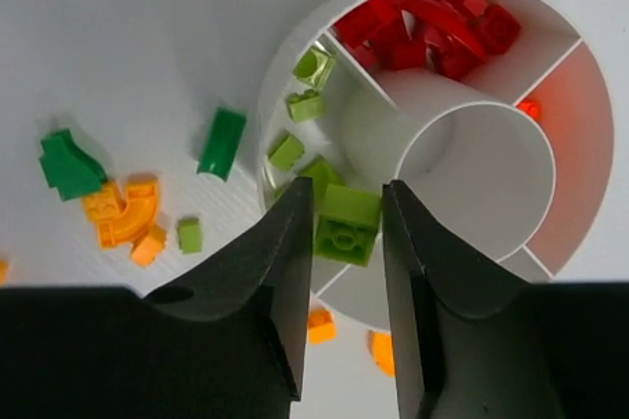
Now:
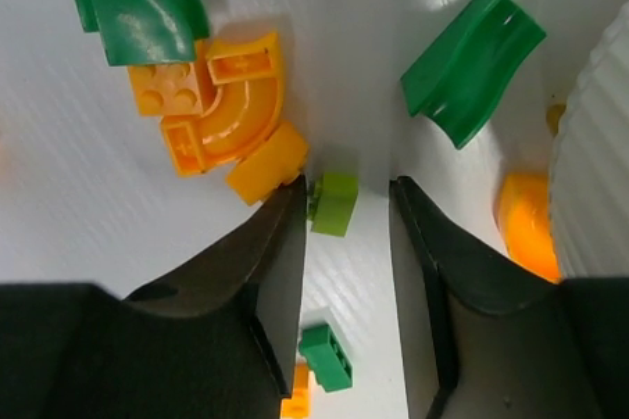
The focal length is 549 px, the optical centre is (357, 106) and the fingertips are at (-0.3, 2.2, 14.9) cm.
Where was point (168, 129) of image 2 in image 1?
[100, 225]
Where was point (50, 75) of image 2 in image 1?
[36, 218]
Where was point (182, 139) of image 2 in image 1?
[106, 230]
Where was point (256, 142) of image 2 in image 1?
[141, 233]
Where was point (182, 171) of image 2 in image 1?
[103, 247]
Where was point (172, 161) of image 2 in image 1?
[99, 242]
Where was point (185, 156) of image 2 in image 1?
[106, 239]
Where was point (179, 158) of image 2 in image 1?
[103, 241]
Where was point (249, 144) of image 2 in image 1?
[137, 234]
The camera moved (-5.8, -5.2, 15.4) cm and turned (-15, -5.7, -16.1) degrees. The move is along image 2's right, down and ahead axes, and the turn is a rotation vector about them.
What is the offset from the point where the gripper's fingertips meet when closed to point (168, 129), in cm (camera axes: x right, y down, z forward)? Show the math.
In image 1: (100, 225)
Lens distortion: small
Without the rotation = (100, 225) rotated by (15, 5.7, 16.1) degrees = (163, 15)
Parallax in y = 15 - 129 = -114 px
Pixels from centre = 15 - 106 = -91 px
Depth = (focal length · move down - pixels from centre · move ahead) / parallax = (549 · (-5.2) - (-91) · 15.4) / (-114) = (-2854.8 - (-1401.4)) / (-114) = -1453.4 / (-114) = 12.7 cm
Right of the camera = (x - centre x) · depth / focal length = (168 - 357) · 12.7 / 549 = -4.4 cm
Down from the camera = (y - centre y) · depth / focal length = (129 - 106) · 12.7 / 549 = 0.5 cm
Offset = (right, down, depth) - fingertips = (-4.4, 0.5, 12.7) - (-0.3, 2.2, 14.9) = (-4.1, -1.7, -2.2) cm
Between the fingers? no
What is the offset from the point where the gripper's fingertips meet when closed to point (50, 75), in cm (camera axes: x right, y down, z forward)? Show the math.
In image 1: (36, 218)
Lens distortion: small
Without the rotation = (36, 218) rotated by (15, 5.7, 16.1) degrees = (107, -9)
Parallax in y = -9 - 75 = -84 px
Pixels from centre = -9 - 106 = -115 px
Depth = (focal length · move down - pixels from centre · move ahead) / parallax = (549 · (-5.2) - (-115) · 15.4) / (-84) = (-2854.8 - (-1771)) / (-84) = -1083.8 / (-84) = 12.9 cm
Right of the camera = (x - centre x) · depth / focal length = (50 - 357) · 12.9 / 549 = -7.2 cm
Down from the camera = (y - centre y) · depth / focal length = (75 - 106) · 12.9 / 549 = -0.7 cm
Offset = (right, down, depth) - fingertips = (-7.2, -0.7, 12.9) - (-0.3, 2.2, 14.9) = (-6.9, -2.9, -2.0) cm
Between the fingers? no
